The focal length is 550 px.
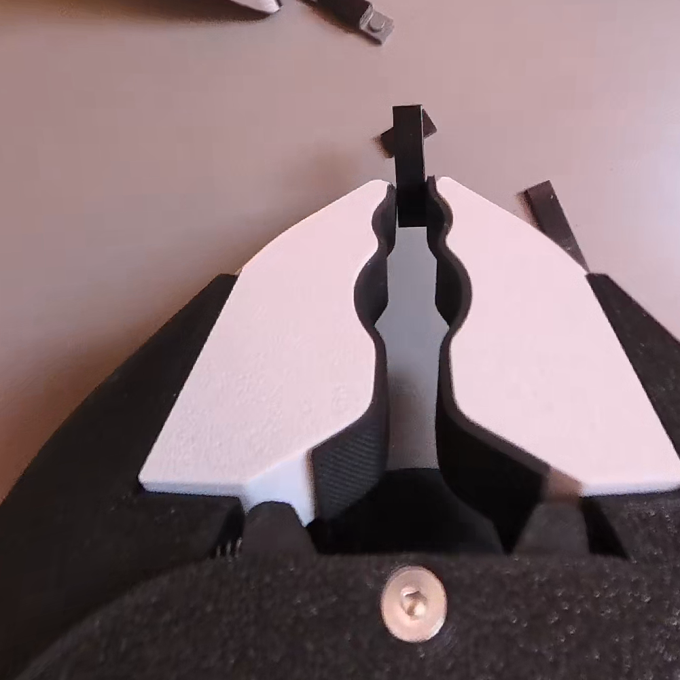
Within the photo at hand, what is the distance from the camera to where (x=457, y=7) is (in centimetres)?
15.4

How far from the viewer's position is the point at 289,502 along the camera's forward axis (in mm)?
74

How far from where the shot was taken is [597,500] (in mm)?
64

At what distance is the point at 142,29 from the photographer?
0.570 feet

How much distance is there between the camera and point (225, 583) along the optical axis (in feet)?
0.194

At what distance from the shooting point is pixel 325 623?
0.056 metres

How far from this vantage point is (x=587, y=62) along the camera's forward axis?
0.149 metres

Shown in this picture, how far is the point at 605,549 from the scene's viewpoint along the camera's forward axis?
0.206ft

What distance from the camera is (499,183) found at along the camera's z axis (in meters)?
0.158
